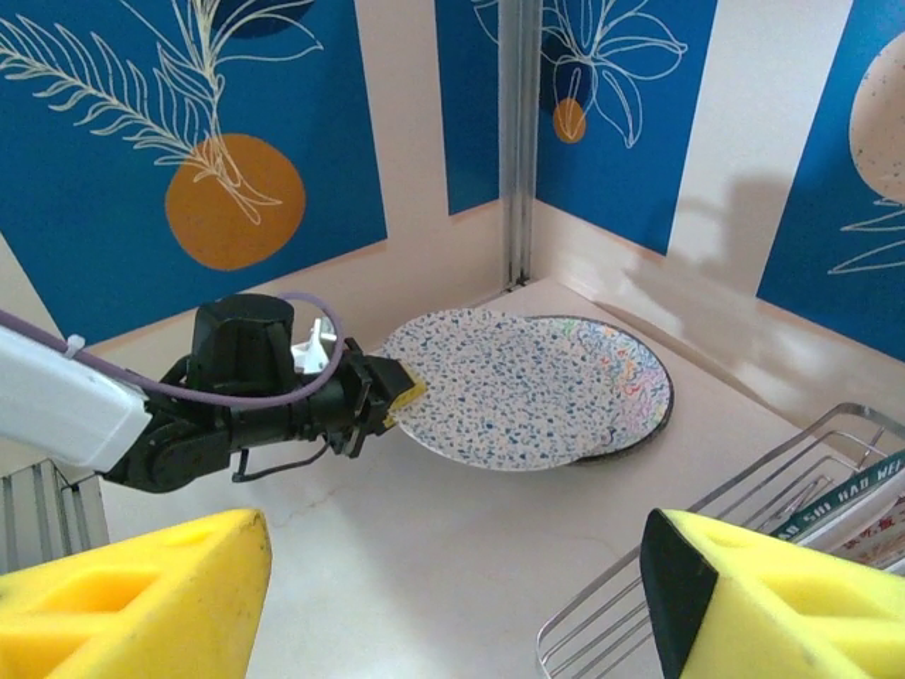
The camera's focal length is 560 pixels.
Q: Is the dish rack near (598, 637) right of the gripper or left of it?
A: My answer: right.
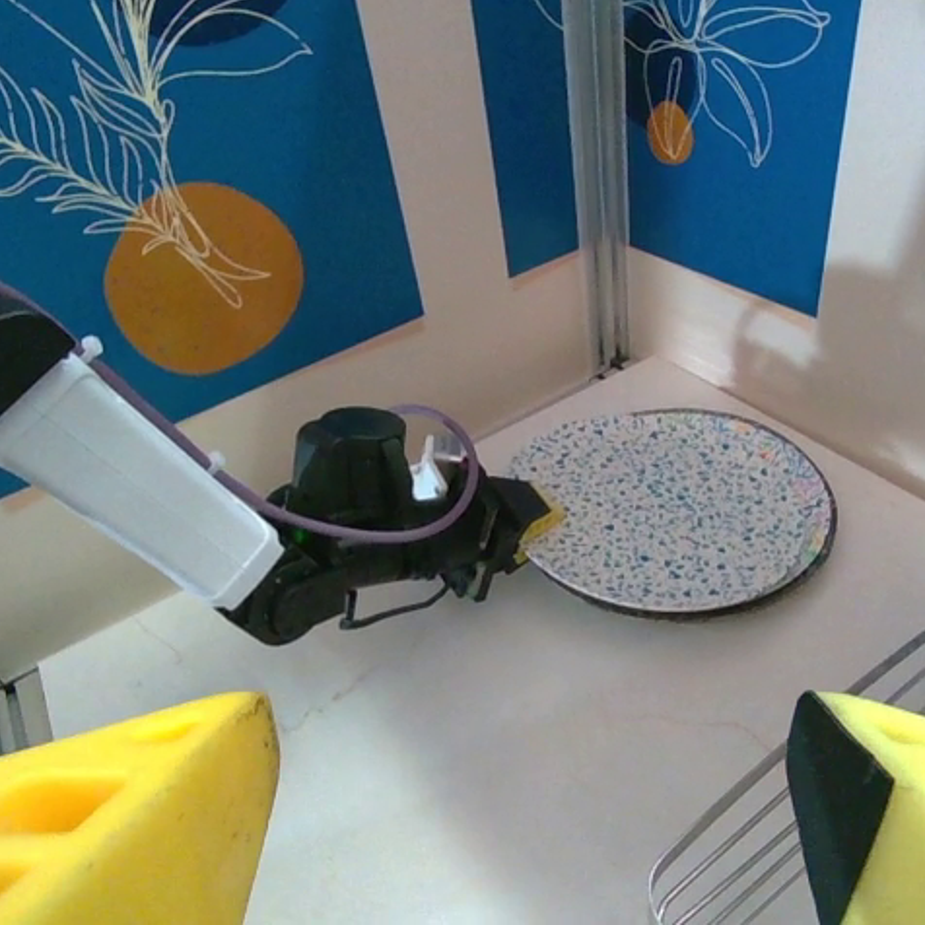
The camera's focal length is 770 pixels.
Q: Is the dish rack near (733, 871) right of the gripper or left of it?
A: My answer: right.
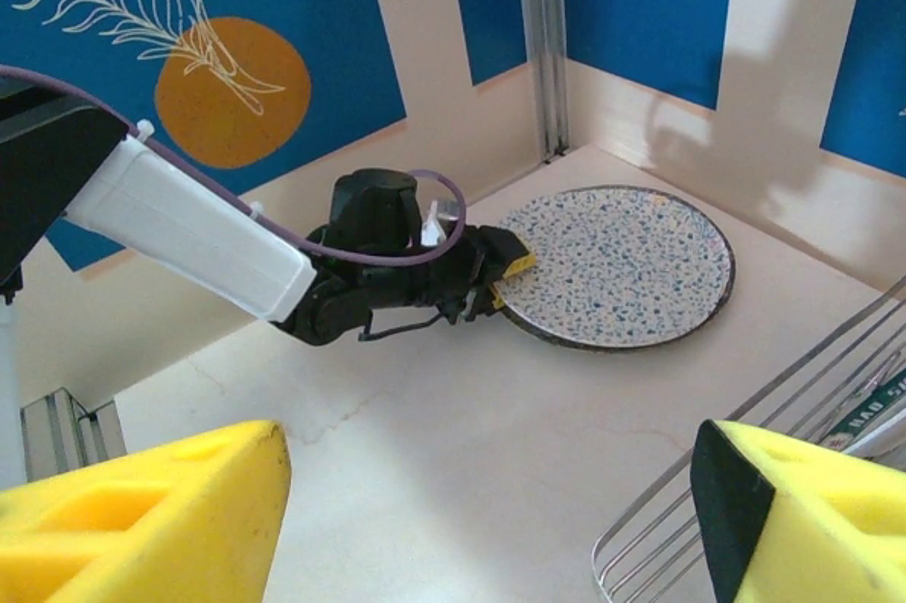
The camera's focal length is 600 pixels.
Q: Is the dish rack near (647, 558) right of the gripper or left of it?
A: My answer: right.
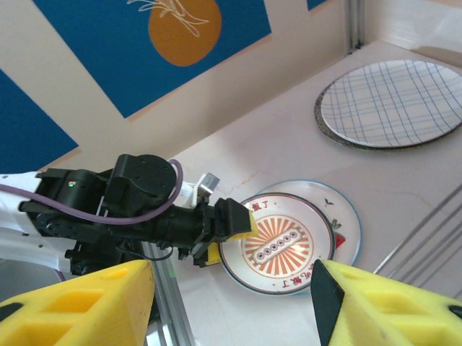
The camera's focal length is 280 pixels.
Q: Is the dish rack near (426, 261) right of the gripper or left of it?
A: My answer: right.
